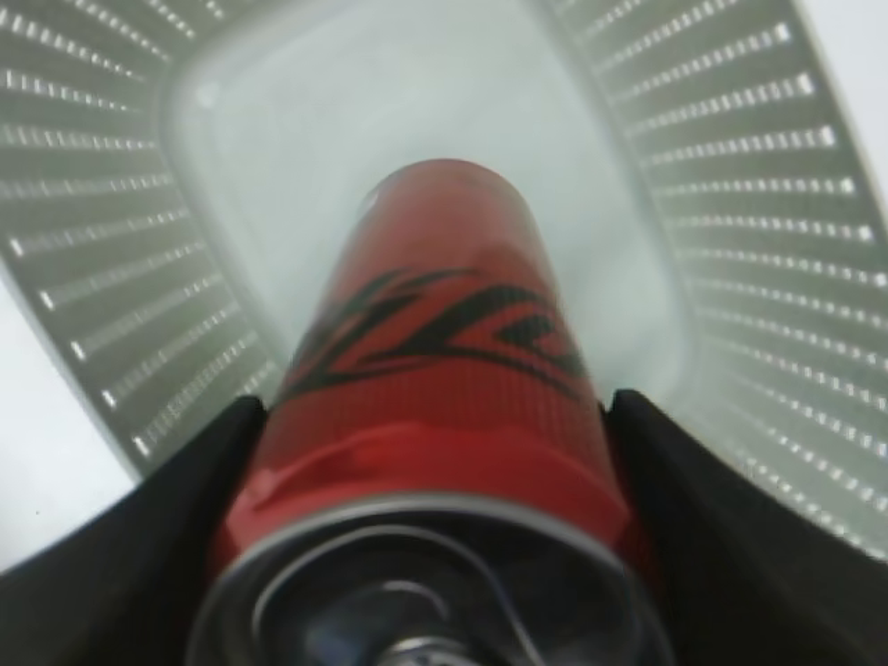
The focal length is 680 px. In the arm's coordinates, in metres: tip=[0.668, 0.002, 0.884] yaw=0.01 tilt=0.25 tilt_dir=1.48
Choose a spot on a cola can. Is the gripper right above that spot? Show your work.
Cola can: at (436, 347)
Where the gripper would land: (440, 450)
Offset right in the image: about -0.002 m
Offset up in the image: about 0.026 m
Image right, in the arm's axes = (cos(yaw), sin(yaw)) = (cos(0.01), sin(0.01)) = (1.000, 0.010)
Image up, in the arm's axes = (-sin(yaw), cos(yaw)) = (-0.010, 1.000)
Move = offset right * image right + offset up * image up = -0.002 * (1.000, 0.010) + 0.026 * (-0.010, 1.000) = (-0.002, 0.026) m
Goal = tip + move = (0.668, 0.002) + (-0.002, 0.026) = (0.666, 0.028) m
Distance to move = sqrt((-0.002)^2 + 0.026^2) = 0.026 m
Lined up (within 0.02 m)? 0.026 >= 0.02, so no
